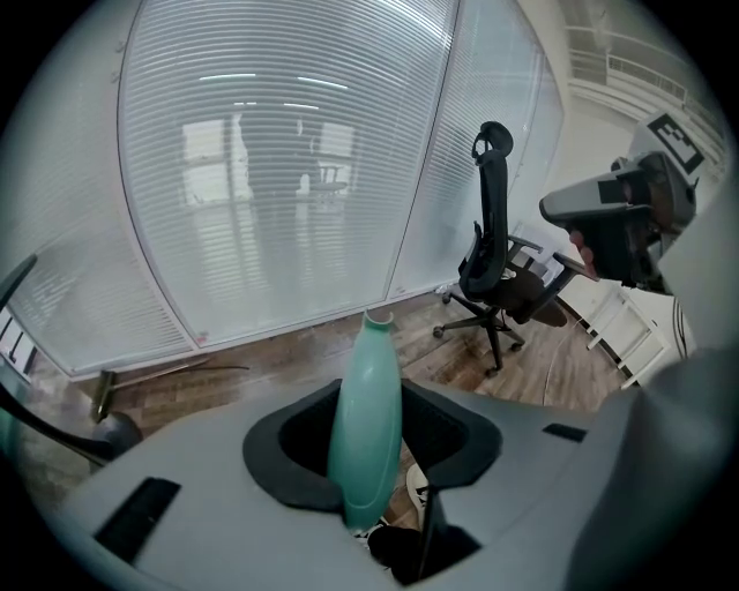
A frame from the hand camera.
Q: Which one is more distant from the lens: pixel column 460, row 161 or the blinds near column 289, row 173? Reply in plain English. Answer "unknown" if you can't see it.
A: Pixel column 460, row 161 is deeper.
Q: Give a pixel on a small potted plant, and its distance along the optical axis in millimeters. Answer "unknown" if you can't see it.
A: unknown
